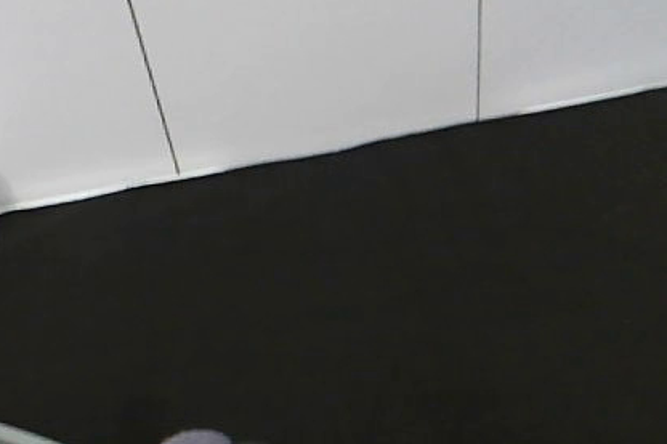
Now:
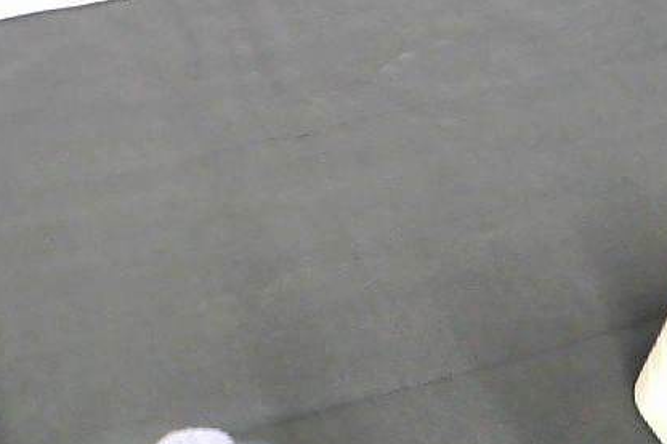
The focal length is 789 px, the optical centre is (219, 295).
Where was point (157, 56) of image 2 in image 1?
[371, 203]
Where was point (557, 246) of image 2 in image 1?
out of view
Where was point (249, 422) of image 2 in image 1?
out of view
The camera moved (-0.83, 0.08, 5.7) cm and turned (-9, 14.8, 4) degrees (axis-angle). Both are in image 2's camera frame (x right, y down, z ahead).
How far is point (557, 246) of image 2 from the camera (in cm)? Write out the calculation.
In image 1: out of view, so can't triangulate
Depth by eye: about 66.2 cm
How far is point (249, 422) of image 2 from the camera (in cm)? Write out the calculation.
In image 1: out of view, so can't triangulate
Depth by eye: about 58.2 cm
